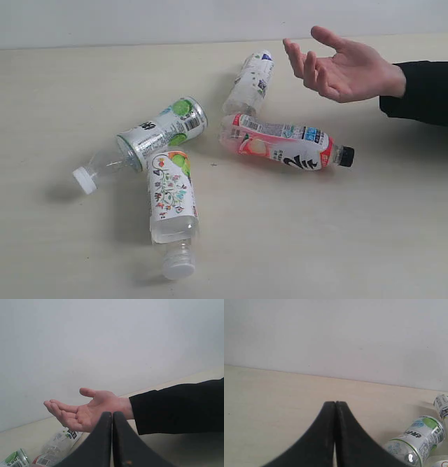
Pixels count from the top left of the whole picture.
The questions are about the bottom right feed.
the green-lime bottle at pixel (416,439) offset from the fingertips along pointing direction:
193 millimeters
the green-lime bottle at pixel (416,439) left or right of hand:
Right
